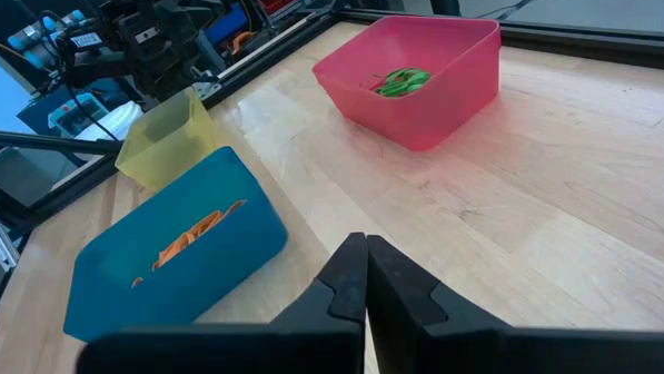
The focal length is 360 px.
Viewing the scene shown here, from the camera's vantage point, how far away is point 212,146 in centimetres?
54.5

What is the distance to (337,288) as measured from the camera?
0.070m

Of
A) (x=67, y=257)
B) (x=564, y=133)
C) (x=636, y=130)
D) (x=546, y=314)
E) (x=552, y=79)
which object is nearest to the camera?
(x=546, y=314)

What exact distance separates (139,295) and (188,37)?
0.400 meters

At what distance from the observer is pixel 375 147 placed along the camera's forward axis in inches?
14.90

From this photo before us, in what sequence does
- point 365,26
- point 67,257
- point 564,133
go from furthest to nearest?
point 365,26 → point 67,257 → point 564,133

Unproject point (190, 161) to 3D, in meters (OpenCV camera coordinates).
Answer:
(-0.207, -0.036, 0.529)

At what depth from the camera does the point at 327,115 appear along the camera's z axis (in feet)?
1.562

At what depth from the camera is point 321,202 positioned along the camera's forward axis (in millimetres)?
353

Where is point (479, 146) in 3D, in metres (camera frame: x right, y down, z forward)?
(0.128, -0.035, 0.311)

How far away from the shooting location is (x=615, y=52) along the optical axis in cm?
30.8

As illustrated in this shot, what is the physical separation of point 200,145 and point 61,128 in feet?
7.837

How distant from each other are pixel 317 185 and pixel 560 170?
215 mm

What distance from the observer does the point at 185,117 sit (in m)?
0.662

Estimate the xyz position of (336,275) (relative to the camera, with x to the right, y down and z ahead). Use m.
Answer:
(0.001, 0.018, 0.076)

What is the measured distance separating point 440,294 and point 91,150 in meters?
0.754

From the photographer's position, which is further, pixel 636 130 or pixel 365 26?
pixel 365 26

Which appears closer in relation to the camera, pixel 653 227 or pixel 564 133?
pixel 653 227

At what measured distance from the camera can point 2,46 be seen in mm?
3524

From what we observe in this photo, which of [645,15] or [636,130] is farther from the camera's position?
[645,15]

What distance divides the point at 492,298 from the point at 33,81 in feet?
15.527

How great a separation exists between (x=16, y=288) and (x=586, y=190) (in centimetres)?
70.5

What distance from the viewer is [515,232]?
0.788 feet
